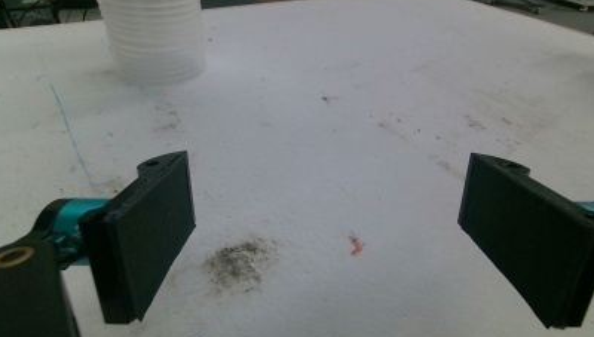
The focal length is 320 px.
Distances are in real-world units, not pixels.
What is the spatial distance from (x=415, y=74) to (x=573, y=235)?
0.890 ft

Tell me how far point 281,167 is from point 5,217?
0.435 ft

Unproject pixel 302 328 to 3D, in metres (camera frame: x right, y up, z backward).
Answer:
(0.002, -0.060, -0.121)

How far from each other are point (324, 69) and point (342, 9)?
0.22m

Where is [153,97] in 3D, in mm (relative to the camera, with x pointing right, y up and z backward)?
(-105, 52, -235)

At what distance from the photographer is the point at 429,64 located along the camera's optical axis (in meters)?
0.33

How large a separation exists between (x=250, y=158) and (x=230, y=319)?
95mm

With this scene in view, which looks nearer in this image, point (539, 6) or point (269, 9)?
point (269, 9)

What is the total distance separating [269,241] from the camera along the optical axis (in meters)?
0.15

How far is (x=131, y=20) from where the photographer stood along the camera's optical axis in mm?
218

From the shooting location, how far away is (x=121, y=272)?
64mm

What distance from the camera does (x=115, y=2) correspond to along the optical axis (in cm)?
21.2

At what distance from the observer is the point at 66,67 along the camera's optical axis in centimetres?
25.6

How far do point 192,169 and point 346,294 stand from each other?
10.6cm

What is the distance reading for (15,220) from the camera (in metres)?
0.14

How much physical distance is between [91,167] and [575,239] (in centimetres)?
20.1

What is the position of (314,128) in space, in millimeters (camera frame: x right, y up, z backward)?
(12, 28, -223)

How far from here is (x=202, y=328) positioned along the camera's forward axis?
117 millimetres

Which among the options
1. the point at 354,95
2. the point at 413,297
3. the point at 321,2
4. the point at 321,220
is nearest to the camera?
the point at 413,297

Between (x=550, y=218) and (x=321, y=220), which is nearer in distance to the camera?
(x=550, y=218)

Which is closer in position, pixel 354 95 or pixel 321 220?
pixel 321 220

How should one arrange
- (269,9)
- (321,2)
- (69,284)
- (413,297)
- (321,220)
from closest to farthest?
(69,284) → (413,297) → (321,220) → (269,9) → (321,2)

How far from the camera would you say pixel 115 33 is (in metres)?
0.23
